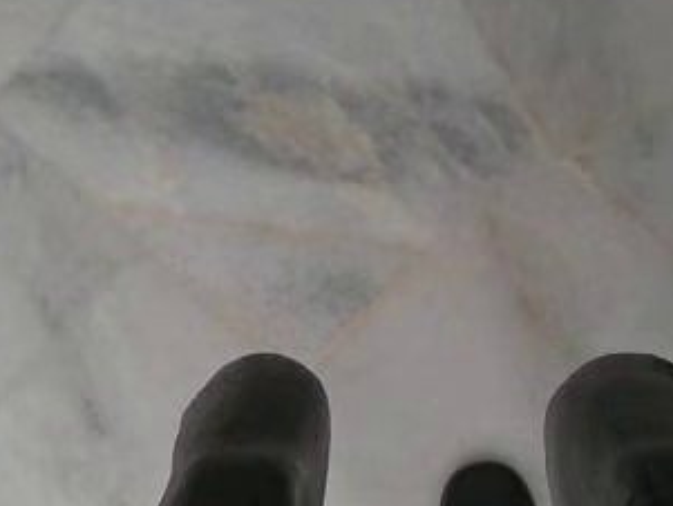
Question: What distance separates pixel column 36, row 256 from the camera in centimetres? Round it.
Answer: Approximately 66 centimeters.

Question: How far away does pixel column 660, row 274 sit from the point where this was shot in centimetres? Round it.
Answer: About 61 centimeters.

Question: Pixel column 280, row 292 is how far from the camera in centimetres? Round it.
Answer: Somewhere near 64 centimeters.

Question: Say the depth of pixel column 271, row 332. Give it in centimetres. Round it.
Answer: Depth: 63 centimeters.

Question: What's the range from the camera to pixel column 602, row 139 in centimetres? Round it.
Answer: Approximately 63 centimeters.

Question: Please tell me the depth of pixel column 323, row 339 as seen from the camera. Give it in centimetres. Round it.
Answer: About 63 centimeters.

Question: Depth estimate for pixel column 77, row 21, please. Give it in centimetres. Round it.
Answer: About 68 centimeters.

